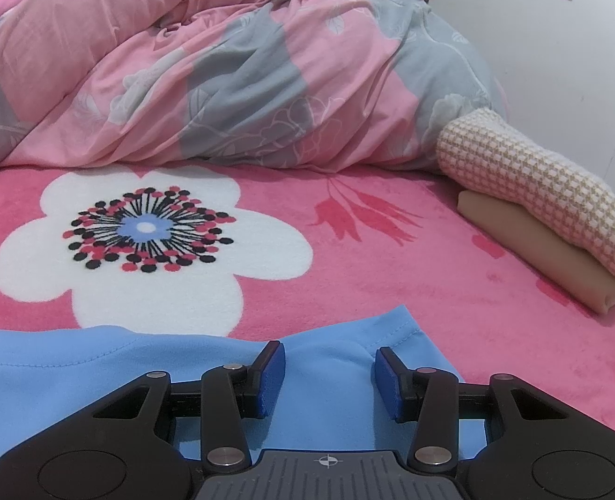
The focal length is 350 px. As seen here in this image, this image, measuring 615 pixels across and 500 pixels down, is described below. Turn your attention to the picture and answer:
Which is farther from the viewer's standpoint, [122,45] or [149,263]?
[122,45]

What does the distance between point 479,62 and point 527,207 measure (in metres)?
0.33

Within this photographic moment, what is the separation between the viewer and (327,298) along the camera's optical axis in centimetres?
21.5

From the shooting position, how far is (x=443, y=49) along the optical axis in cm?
46.2

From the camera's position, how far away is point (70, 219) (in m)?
0.24

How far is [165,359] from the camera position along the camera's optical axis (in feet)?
0.40

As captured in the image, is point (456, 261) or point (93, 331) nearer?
point (93, 331)

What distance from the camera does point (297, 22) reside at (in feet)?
1.07

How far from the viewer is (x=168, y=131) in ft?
1.00

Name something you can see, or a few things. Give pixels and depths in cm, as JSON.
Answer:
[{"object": "bed", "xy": [492, 292], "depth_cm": 26.3}, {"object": "blue garment", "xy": [94, 386], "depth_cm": 10.6}]

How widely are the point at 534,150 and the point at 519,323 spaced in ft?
0.70

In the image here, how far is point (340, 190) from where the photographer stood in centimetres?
37.4

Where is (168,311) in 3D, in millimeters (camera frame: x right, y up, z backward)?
(-75, -32, -177)

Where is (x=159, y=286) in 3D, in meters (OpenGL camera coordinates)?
(-0.086, -0.020, -0.192)

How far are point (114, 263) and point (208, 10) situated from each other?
372 mm

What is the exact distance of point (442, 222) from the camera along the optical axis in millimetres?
367

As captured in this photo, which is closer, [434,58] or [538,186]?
[538,186]

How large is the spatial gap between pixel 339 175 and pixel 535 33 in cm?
133.6
